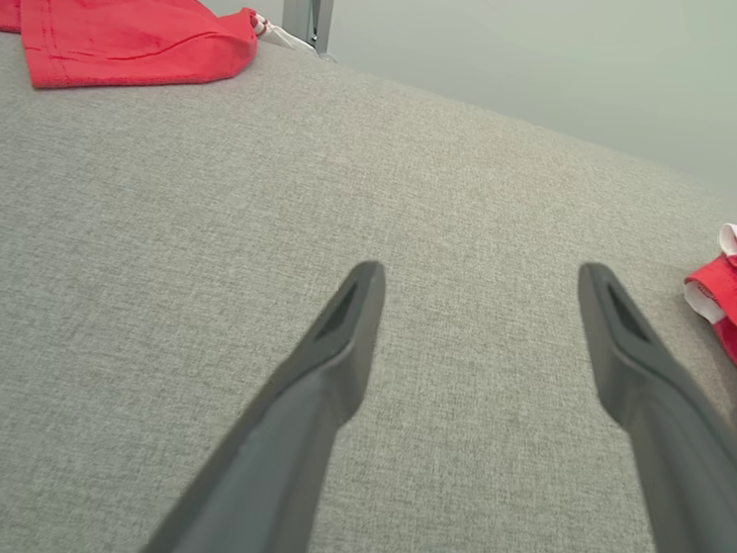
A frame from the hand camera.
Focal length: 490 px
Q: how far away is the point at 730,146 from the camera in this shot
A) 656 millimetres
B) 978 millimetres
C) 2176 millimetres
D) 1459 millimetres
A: A
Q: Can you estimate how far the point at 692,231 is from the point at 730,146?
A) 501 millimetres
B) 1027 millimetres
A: A
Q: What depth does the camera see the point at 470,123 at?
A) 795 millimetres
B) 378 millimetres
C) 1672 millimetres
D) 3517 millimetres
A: B
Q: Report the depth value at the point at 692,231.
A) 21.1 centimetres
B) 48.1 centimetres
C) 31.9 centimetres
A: C
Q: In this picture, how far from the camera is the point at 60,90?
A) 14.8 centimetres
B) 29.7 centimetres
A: B
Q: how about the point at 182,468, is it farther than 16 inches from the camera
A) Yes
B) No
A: B
